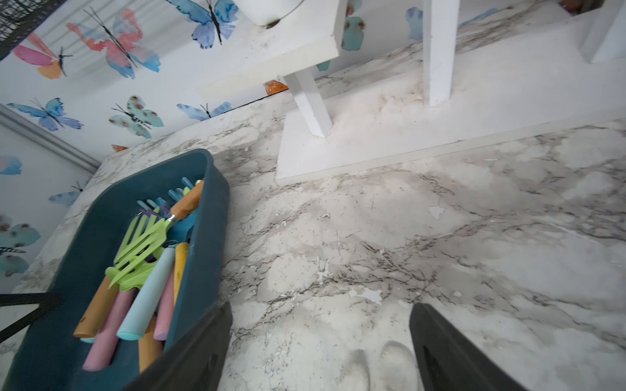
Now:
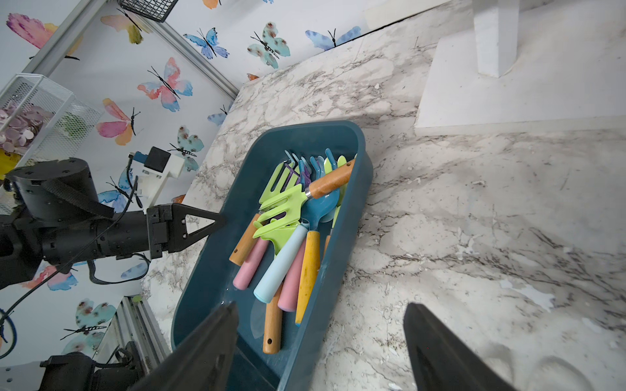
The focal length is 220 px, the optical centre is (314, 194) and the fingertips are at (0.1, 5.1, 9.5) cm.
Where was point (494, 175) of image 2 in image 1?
[334, 207]
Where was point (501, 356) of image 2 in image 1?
[358, 360]
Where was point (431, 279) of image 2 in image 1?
[302, 311]
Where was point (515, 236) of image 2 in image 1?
[353, 251]
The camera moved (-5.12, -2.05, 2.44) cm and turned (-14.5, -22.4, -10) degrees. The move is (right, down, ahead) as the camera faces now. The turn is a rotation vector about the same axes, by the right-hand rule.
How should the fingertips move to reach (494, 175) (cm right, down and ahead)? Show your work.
Same point in image 1: (334, 207)
Lens distortion: small
Corrected for the turn = (334, 207) rotated by (14.5, 22.4, 10) degrees = (432, 161)
Shift in x = 432 - 494 = -62 px
Pixels from centre = 432 - 314 = 118 px
Depth = (focal length · move right - pixels from centre · move ahead) / shift = (220 · (-5.12) - 118 · 2.44) / (-62) = (-1126.4 - 287.92) / (-62) = -1414.32 / (-62) = 22.8 cm
Right of the camera ≈ 18.8 cm
Down from the camera ≈ -1.8 cm
Offset = (right, down, depth) - fingertips = (18.8, -1.8, 22.8) - (0.1, 5.1, 9.5) = (18.7, -6.9, 13.3) cm
Between the fingers? no
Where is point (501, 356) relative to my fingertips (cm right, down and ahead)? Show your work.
Same point in image 1: (358, 360)
Lens distortion: small
Corrected for the turn = (358, 360) rotated by (14.5, 22.4, 10) degrees = (418, 312)
Shift in x = 418 - 501 = -83 px
Pixels from centre = 418 - 314 = 104 px
Depth = (focal length · move right - pixels from centre · move ahead) / shift = (220 · (-5.12) - 104 · 2.44) / (-83) = (-1126.4 - 253.76) / (-83) = -1380.16 / (-83) = 16.6 cm
Right of the camera ≈ 14.2 cm
Down from the camera ≈ 11.5 cm
Offset = (right, down, depth) - fingertips = (14.2, 11.5, 16.6) - (0.1, 5.1, 9.5) = (14.1, 6.4, 7.1) cm
Between the fingers? no
